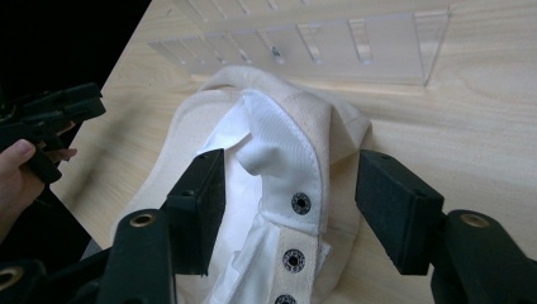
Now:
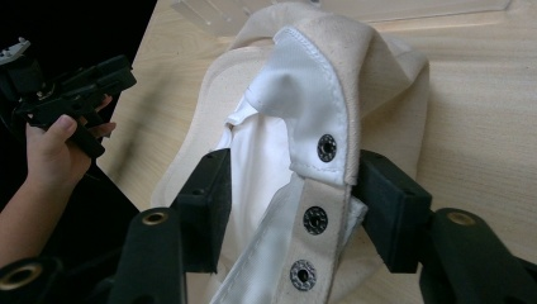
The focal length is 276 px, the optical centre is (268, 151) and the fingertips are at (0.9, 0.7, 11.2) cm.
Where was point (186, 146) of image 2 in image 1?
[153, 177]
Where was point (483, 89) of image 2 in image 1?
[409, 146]
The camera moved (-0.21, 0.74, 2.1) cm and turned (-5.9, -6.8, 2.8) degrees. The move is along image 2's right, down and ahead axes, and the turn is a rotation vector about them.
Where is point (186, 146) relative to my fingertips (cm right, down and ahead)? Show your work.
In image 1: (153, 177)
Lens distortion: small
Corrected for the turn = (153, 177) rotated by (5.9, 6.8, -2.8) degrees = (191, 153)
Shift in y = 153 - 146 = 7 px, too small to triangulate
Depth ≈ 30.4 cm
Right of the camera = (x - centre x) × depth / focal length = (186 - 268) × 30.4 / 276 = -9.0 cm
Down from the camera = (y - centre y) × depth / focal length = (146 - 151) × 30.4 / 276 = -0.6 cm
Offset = (right, down, depth) - fingertips = (-9.0, -0.6, 30.4) - (0.9, 0.7, 11.2) = (-9.9, -1.3, 19.2) cm
Would closing now pinch that exact spot? no
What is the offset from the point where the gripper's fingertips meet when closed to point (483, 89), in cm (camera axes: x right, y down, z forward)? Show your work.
In image 1: (409, 146)
Lens distortion: small
Corrected for the turn = (409, 146) rotated by (5.9, 6.8, -2.8) degrees = (454, 108)
Shift in x = 454 - 483 = -29 px
Pixels from centre = 454 - 268 = 186 px
Depth = (focal length × move right - pixels from centre × move ahead) / shift = (276 × (-0.21) - 186 × 2.1) / (-29) = (-57.96 - 390.6) / (-29) = -448.56 / (-29) = 15.5 cm
Right of the camera = (x - centre x) × depth / focal length = (483 - 268) × 15.5 / 276 = 12.1 cm
Down from the camera = (y - centre y) × depth / focal length = (89 - 151) × 15.5 / 276 = -3.5 cm
Offset = (right, down, depth) - fingertips = (12.1, -3.5, 15.5) - (0.9, 0.7, 11.2) = (11.2, -4.2, 4.3) cm
Would closing now pinch that exact spot? no
